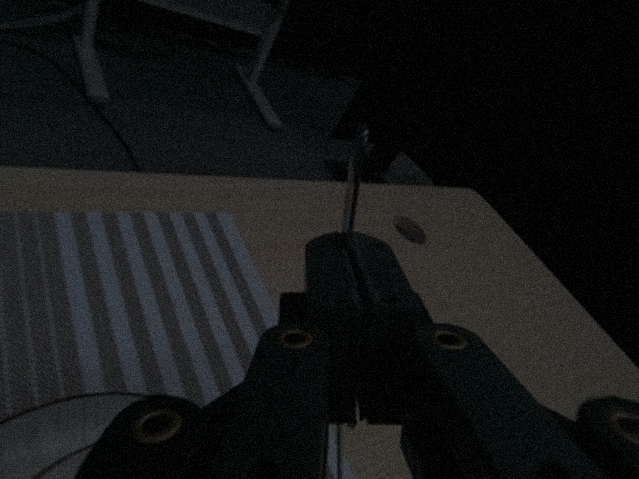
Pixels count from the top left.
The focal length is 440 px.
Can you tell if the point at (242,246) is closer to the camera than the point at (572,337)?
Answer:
Yep
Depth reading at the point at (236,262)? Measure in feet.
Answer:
1.2 ft or so.
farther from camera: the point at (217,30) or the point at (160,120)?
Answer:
It would be the point at (217,30).
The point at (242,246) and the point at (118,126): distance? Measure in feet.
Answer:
Around 4.2 ft, point to point.
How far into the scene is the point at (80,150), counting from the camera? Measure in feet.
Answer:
4.3 ft, roughly.
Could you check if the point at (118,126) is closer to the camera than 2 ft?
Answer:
Nope
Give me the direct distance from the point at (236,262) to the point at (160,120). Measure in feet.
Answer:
Approximately 4.6 ft.
